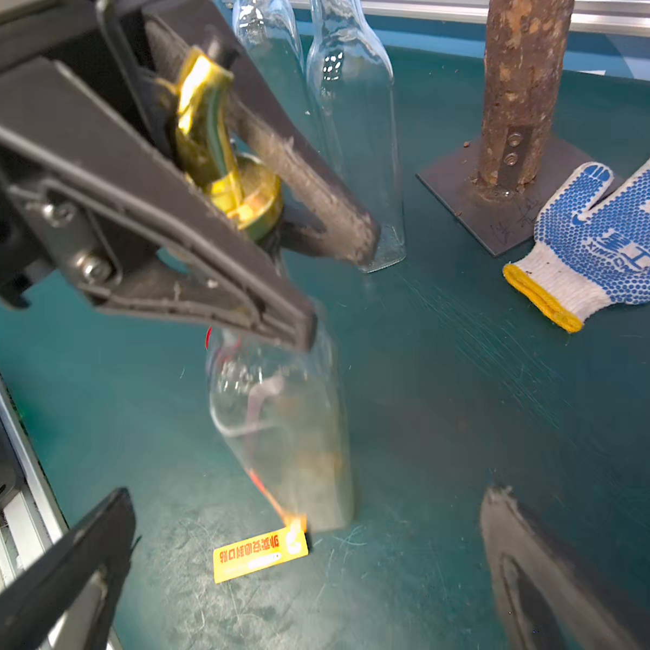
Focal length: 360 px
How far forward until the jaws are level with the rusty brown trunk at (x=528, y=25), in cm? About 25.0 centimetres.
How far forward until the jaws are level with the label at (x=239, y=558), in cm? About 11.2 centimetres.
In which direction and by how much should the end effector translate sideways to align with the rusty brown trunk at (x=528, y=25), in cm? 15.9 centimetres right.
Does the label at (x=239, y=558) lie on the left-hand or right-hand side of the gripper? Left.
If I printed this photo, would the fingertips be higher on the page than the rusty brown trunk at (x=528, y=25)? No.
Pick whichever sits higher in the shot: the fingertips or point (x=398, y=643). The fingertips.
